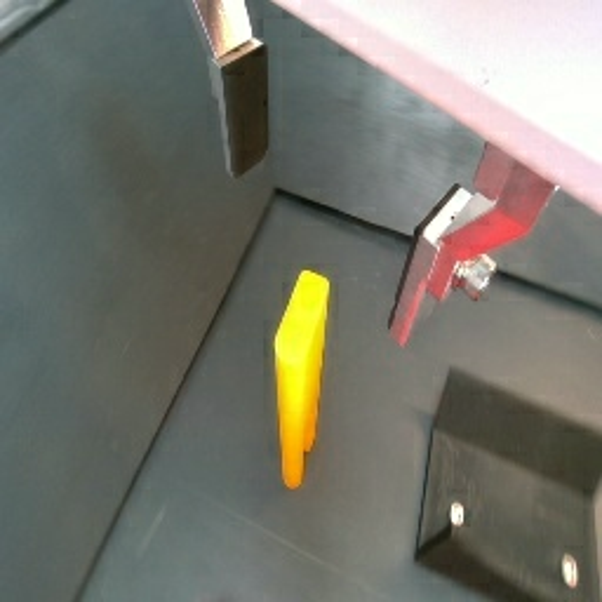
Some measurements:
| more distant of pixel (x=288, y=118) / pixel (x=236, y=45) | Pixel (x=288, y=118). |
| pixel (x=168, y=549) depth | 0.265 m. |
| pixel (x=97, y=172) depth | 0.281 m. |
